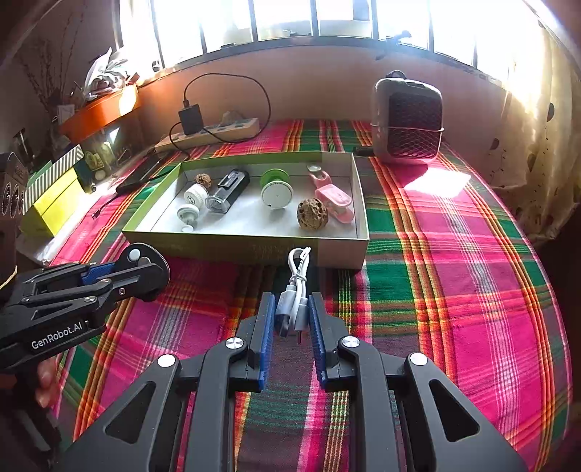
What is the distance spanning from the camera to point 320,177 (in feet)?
0.81

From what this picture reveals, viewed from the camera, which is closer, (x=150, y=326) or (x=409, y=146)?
(x=150, y=326)

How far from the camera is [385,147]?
27.6 centimetres

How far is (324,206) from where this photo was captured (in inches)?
8.75

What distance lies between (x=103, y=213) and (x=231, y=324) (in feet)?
1.13

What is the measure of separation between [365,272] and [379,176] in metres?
0.16

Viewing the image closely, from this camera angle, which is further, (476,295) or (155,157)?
(155,157)

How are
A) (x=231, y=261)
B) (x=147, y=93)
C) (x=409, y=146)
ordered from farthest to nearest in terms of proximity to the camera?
(x=147, y=93)
(x=409, y=146)
(x=231, y=261)

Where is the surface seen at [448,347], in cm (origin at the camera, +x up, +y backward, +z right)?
(-7.6, -12.0, 11.7)

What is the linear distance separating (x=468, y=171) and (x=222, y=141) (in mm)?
491

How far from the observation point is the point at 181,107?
485 mm

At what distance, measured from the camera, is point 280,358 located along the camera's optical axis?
135 millimetres

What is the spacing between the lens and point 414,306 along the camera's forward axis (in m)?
0.15

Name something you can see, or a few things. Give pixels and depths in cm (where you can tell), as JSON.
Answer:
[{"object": "green box", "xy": [255, 251], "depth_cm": 17.9}, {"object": "coiled white cable", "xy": [296, 291]}]

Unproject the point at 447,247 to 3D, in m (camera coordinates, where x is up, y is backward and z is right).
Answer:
(-0.004, -0.182, 0.158)

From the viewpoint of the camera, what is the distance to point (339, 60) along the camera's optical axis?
1.206ft

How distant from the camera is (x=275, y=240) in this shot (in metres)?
0.17
